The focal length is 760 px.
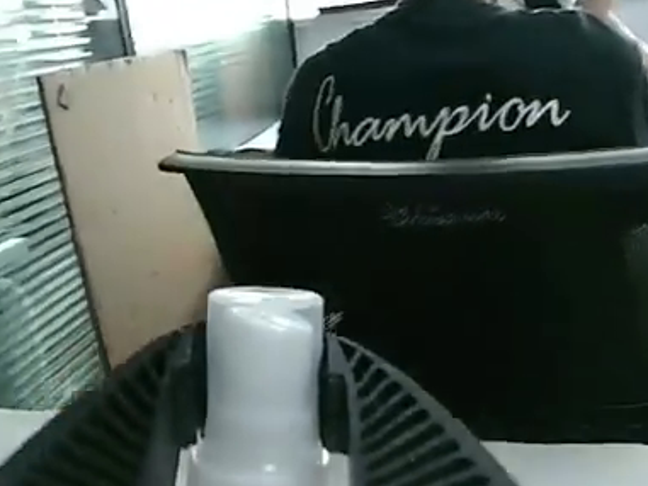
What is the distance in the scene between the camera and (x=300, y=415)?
0.135m

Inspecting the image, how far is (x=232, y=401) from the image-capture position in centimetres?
13.2

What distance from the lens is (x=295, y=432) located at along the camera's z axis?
0.441 ft

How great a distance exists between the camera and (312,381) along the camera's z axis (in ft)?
0.445

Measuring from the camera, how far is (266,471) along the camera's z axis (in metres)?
0.134
